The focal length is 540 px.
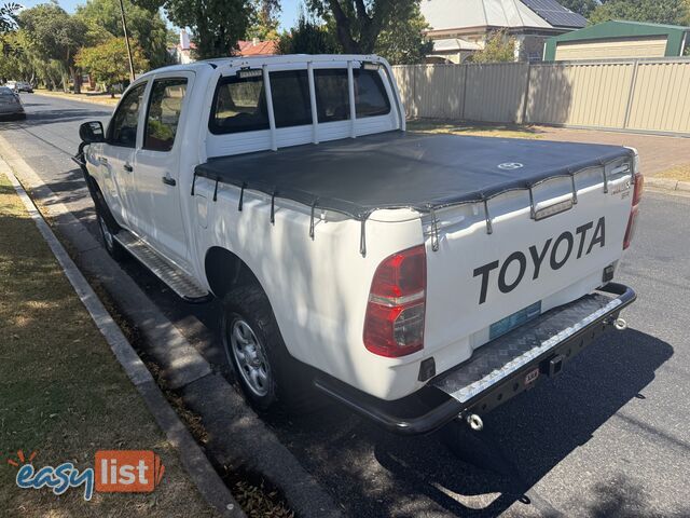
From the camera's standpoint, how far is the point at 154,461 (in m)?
2.97

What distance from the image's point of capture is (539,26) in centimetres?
4350

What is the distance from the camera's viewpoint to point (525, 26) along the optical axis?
42.5m

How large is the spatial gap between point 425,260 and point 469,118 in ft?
61.8

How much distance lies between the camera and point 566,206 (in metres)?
2.86

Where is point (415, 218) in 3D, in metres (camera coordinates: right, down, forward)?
(0.29, -0.17, 2.21)

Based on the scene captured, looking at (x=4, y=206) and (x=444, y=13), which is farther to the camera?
(x=444, y=13)

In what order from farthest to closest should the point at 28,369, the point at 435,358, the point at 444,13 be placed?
the point at 444,13
the point at 28,369
the point at 435,358

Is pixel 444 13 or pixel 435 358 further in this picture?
pixel 444 13

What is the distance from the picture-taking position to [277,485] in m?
2.91

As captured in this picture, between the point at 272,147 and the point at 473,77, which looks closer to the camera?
the point at 272,147

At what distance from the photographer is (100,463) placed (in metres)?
2.98

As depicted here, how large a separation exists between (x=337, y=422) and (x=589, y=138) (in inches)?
536

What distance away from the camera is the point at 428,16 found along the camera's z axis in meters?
48.3

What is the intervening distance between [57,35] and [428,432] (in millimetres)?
72399

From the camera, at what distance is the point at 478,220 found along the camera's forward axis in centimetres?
248

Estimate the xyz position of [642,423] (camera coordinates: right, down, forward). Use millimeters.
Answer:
(1838, 1018, 3316)

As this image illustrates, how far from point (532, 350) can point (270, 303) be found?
144 centimetres

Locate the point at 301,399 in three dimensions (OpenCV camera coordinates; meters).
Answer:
(-0.26, 0.83, 3.17)

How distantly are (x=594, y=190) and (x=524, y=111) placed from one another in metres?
16.2

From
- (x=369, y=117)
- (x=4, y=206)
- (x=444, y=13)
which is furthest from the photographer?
(x=444, y=13)

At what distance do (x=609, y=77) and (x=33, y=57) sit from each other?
253ft

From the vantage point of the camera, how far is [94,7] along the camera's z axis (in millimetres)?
69875
